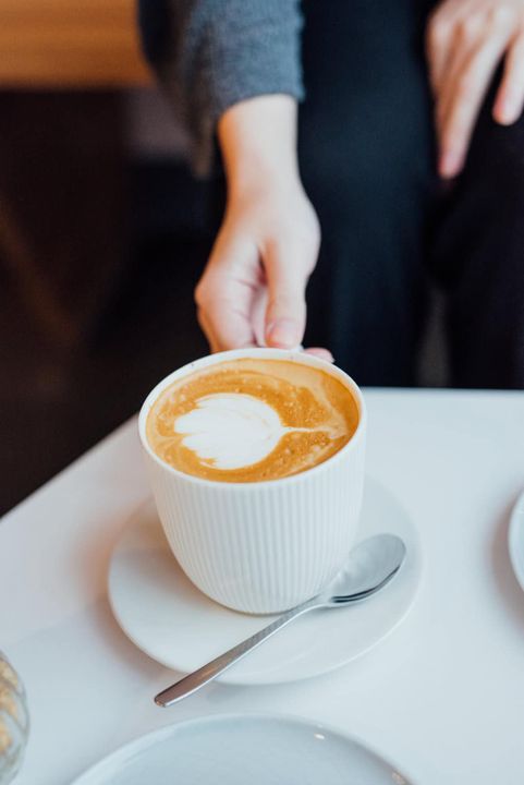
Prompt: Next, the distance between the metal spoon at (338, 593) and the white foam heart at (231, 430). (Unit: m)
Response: around 0.081 meters

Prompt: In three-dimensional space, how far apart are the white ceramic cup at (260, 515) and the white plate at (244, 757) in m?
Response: around 0.090 meters

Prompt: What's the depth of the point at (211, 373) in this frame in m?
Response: around 0.551 meters

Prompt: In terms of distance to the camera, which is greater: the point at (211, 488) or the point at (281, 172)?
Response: the point at (281, 172)

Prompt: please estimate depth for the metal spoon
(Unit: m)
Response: around 0.518 meters

